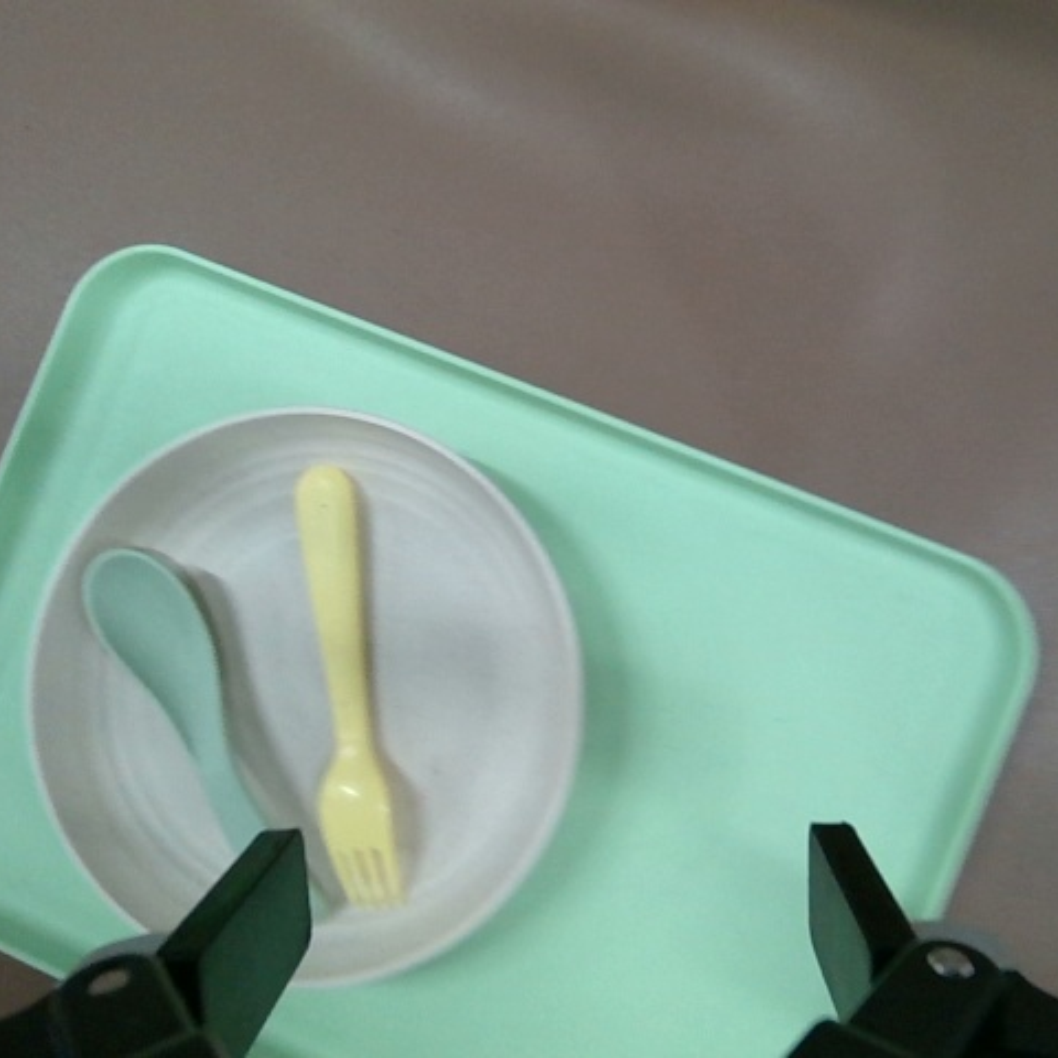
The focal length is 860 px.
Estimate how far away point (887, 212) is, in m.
0.31
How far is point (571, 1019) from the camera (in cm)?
30.1
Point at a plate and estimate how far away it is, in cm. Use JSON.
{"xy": [474, 655], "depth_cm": 31.0}
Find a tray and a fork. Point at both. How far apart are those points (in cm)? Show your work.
Tray: pixel (799, 662), depth ≈ 30.3 cm
Fork: pixel (353, 803), depth ≈ 30.3 cm
Offset in the image plane ≈ 16.6 cm
Depth offset = 30.3 - 30.3 = 0.0 cm
Straight-line distance = sqrt(offset in the image plane^2 + depth offset^2) = sqrt(16.6^2 + 0.0^2) = 16.6 cm
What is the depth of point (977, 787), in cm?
28.9
